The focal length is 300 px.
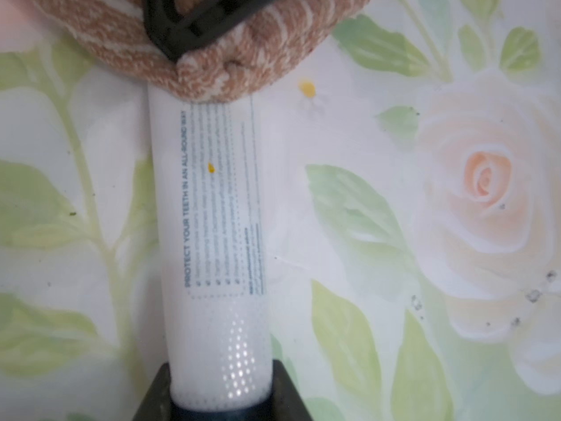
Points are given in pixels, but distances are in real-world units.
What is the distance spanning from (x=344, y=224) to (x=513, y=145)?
0.342 ft

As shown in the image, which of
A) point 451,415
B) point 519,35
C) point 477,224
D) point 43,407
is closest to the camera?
point 43,407

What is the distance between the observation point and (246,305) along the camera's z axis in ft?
0.285

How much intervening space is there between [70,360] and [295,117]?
117mm

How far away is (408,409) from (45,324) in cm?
13.1

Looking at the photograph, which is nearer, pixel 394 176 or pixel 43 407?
pixel 43 407

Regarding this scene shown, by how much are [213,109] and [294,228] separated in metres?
0.052

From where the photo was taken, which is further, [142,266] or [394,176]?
[394,176]

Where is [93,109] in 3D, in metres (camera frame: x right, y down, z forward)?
(-0.068, -0.034, 0.098)

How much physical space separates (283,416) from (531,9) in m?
0.243

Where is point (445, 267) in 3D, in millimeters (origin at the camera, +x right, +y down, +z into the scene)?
(68, 23, 141)

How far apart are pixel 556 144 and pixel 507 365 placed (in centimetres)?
11.1

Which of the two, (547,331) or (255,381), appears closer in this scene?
(255,381)

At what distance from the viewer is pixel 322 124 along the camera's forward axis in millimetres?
133

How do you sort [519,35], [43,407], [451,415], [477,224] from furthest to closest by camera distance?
[519,35]
[477,224]
[451,415]
[43,407]

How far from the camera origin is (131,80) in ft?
0.343

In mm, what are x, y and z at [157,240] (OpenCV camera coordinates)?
(-43, 10, 97)

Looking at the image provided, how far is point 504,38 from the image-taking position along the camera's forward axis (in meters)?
0.187

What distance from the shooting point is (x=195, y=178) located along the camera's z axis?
0.304ft

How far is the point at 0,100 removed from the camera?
87 mm

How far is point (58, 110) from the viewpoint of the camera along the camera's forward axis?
94 mm

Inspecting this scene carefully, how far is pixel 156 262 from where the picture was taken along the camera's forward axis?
9.6 centimetres

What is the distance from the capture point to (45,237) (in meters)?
0.085
